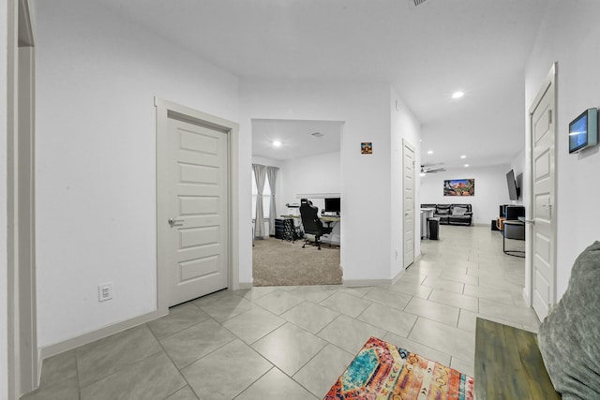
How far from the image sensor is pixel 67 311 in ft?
5.58

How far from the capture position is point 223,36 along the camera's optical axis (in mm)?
2207

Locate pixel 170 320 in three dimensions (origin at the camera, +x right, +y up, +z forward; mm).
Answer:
(-1171, -1091, 2113)

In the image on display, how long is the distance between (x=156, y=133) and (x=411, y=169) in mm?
3569

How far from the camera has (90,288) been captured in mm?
1798

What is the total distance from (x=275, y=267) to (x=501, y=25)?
3.84 meters

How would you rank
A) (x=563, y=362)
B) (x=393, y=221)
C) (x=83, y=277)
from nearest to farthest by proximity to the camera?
(x=563, y=362), (x=83, y=277), (x=393, y=221)

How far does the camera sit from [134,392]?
1343 millimetres

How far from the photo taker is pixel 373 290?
2.80 meters

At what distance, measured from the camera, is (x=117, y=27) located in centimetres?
195

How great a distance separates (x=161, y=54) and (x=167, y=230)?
66.0 inches

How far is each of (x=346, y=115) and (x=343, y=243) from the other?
1.64m

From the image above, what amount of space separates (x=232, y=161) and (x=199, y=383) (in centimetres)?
206

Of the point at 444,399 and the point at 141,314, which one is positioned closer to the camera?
the point at 444,399

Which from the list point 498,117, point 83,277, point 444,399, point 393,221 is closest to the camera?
point 444,399

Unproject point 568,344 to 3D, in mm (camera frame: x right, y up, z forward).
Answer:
(881, -473, 768)

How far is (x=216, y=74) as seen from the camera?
8.66 feet

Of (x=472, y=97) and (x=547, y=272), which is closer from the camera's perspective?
(x=547, y=272)

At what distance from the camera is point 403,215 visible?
3.46 m

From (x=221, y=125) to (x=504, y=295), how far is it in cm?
377

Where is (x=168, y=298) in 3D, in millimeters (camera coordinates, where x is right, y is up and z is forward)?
(-1279, -956, 2275)

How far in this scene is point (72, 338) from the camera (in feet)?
5.64

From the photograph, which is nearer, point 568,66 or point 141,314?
point 568,66
